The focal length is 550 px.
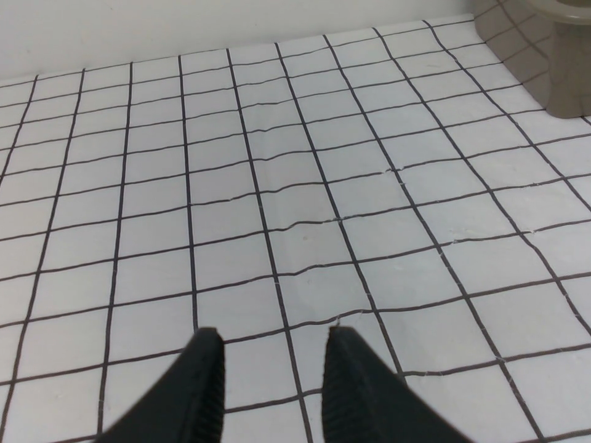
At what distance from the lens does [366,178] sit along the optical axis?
1.258 ft

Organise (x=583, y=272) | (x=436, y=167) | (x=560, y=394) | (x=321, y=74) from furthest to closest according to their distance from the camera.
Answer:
(x=321, y=74) → (x=436, y=167) → (x=583, y=272) → (x=560, y=394)

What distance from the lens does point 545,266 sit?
1.028ft

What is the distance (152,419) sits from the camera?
0.08m

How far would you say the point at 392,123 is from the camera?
1.417 feet

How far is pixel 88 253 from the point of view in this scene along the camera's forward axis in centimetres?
34.7

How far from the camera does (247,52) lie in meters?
0.55

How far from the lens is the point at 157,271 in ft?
1.08

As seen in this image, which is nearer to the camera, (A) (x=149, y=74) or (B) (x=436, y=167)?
(B) (x=436, y=167)

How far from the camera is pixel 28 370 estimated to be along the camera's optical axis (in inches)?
11.13

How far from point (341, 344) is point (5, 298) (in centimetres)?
28.3

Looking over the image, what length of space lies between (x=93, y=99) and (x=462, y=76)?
1.061 ft

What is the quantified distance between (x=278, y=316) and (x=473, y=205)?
145mm

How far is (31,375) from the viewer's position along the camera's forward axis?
0.28m

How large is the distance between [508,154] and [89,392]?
0.998 feet

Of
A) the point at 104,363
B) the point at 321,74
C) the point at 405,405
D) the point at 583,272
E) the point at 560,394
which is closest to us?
the point at 405,405

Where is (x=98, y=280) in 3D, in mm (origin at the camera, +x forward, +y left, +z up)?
(328, 118, -35)

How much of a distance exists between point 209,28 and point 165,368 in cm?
37.6

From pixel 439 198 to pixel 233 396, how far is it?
0.18 m

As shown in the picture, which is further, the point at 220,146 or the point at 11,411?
the point at 220,146

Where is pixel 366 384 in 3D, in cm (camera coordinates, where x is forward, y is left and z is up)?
(9.0, -1.1, -2.6)

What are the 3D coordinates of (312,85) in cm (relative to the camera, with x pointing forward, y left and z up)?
(48.7, -1.4, 11.9)
